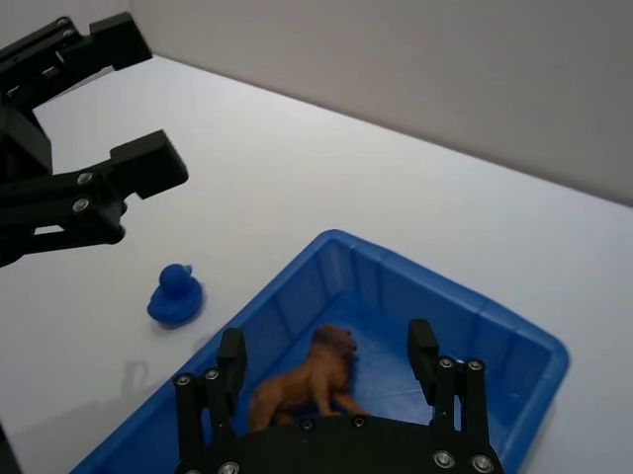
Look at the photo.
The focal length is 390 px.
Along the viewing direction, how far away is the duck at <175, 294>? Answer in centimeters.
34.3 centimeters.
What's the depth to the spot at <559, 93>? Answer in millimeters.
352 millimeters.
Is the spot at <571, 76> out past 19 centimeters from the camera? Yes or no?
Yes.
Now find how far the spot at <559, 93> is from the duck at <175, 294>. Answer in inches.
15.4 inches.
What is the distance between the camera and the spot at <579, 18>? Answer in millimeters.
309 millimeters.
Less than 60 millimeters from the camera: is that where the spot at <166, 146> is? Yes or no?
No.
